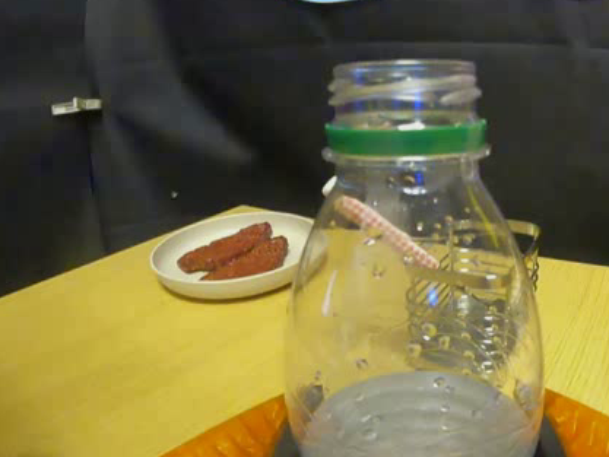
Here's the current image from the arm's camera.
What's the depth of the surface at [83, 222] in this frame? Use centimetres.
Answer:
Its depth is about 103.2 cm.
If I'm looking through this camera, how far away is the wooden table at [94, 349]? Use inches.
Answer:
Roughly 15.9 in.
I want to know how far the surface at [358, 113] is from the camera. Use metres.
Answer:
0.093 m or so.
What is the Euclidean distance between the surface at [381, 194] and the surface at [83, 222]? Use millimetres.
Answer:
My estimate is 1079 mm.
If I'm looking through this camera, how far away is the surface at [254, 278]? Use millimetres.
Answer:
The surface at [254, 278] sits about 471 mm away.
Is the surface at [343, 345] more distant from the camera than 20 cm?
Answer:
no
